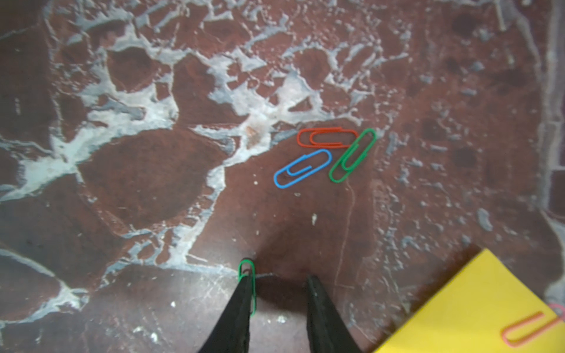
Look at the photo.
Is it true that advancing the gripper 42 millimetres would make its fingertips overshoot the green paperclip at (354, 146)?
yes

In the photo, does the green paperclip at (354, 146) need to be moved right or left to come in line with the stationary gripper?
left

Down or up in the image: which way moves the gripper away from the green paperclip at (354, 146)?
down

